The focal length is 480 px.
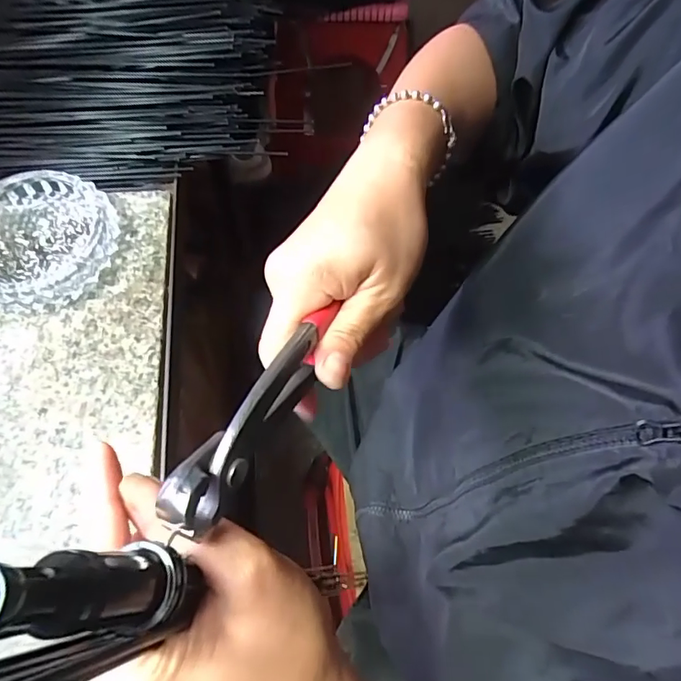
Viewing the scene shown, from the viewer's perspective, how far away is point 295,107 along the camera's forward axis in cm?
127.0

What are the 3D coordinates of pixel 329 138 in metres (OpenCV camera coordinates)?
(-0.035, -0.622, 1.444)

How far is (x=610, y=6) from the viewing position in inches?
10.41

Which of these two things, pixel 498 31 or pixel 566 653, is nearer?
pixel 566 653

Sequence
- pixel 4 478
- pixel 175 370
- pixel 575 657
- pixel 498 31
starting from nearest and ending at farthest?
1. pixel 575 657
2. pixel 498 31
3. pixel 4 478
4. pixel 175 370

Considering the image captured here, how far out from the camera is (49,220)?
1.331ft

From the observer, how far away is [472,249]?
1.386m

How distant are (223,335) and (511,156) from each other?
86.7 cm

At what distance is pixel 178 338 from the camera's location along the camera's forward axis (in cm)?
106.4

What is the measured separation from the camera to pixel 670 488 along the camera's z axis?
0.607 ft

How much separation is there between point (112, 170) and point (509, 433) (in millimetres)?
414

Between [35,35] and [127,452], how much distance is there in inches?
16.80

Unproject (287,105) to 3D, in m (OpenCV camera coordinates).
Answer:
(-0.144, -0.631, 1.258)

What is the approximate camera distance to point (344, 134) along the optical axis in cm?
144.7

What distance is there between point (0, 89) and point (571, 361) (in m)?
0.540

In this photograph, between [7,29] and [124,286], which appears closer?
[124,286]

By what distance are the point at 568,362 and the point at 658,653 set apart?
12.3cm

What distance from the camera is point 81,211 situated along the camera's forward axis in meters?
0.403

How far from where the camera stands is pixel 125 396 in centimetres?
35.8

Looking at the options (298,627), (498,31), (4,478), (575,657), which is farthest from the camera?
(4,478)

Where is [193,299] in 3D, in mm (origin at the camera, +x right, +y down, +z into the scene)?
(-327, -93, 1060)

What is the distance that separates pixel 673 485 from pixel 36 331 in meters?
0.415

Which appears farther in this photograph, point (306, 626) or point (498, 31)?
point (498, 31)
